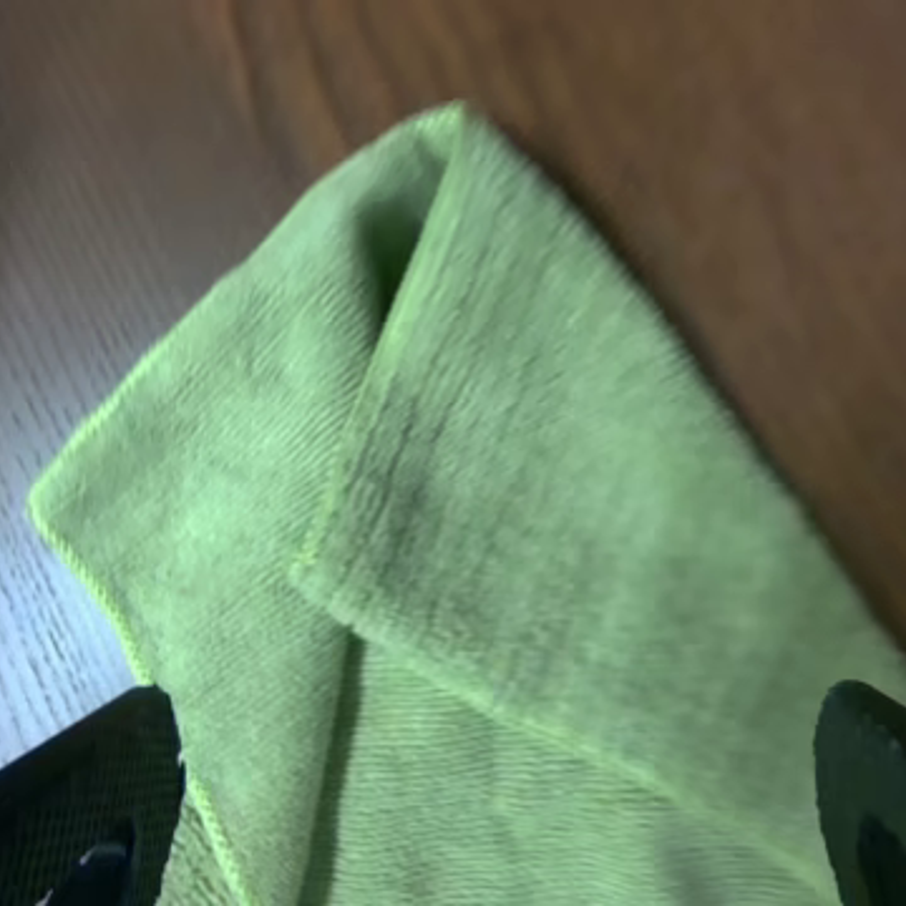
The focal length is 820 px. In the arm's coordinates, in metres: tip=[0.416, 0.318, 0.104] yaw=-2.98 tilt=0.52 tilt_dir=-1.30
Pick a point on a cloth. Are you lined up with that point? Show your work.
Cloth: at (419, 514)
Where the gripper would land: (513, 627)
Gap right in the image ≈ -0.023 m
Gap up in the image ≈ 0.028 m
Image right, in the arm's axes = (cos(yaw), sin(yaw)) = (cos(-2.98), sin(-2.98)) = (-0.987, -0.161)
Image up, in the arm's axes = (-sin(yaw), cos(yaw)) = (0.161, -0.987)
Move = gap right × image right + gap up × image up = -0.023 × (-0.987, -0.161) + 0.028 × (0.161, -0.987) = (0.027, -0.024) m
New position = tip + move = (0.416, 0.318) + (0.027, -0.024) = (0.443, 0.294) m
Length of the move = √(0.027² + (-0.024)²) = 0.036 m
Lined up (within 0.02 m)? 0.036 ≥ 0.02, so no
